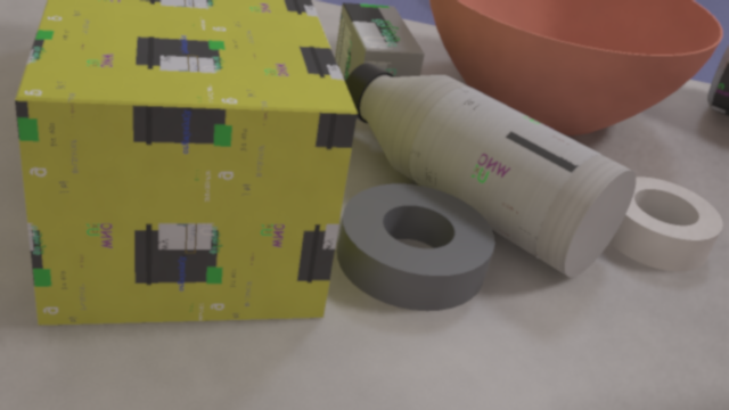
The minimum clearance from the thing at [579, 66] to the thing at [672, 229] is 47 mm.
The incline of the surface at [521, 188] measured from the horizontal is 66°.
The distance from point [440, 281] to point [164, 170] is 121 mm.
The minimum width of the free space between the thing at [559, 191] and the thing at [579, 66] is 34 mm.
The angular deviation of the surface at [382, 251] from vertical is 90°.
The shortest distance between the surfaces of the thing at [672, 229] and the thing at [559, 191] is 6 mm.
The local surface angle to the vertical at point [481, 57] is 26°.
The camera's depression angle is 33°.
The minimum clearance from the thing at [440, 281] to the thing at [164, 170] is 12 mm.
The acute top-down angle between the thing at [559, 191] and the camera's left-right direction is 44°.
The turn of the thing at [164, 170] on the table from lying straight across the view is 78°.
